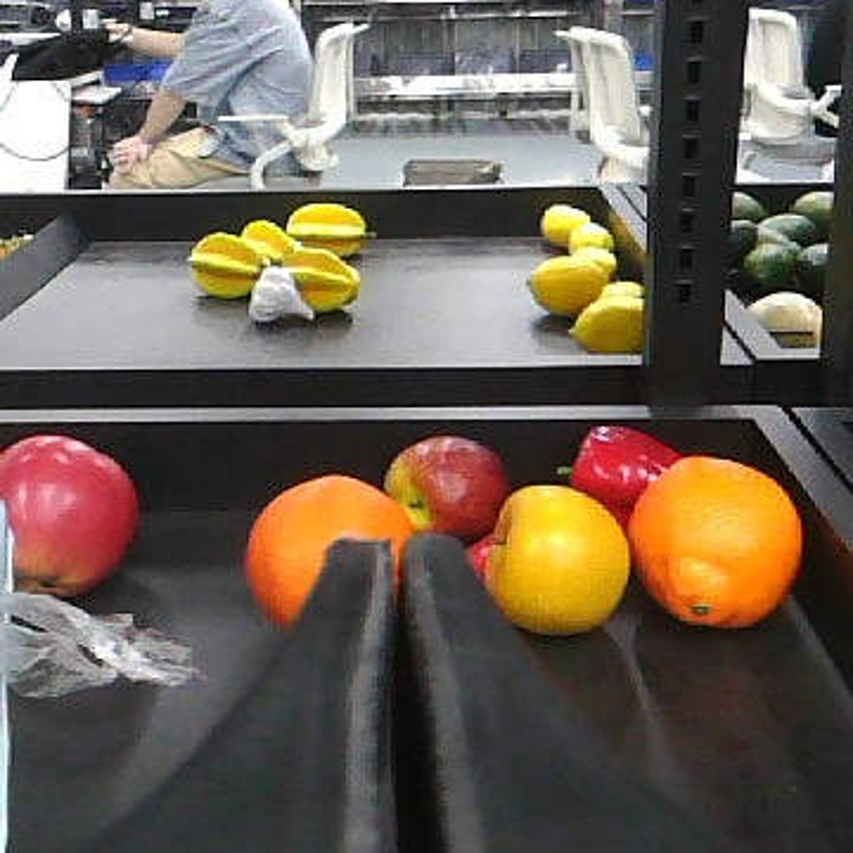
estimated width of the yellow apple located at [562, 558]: 0.078 metres
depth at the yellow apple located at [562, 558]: 0.635 metres
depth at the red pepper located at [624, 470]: 0.744 metres
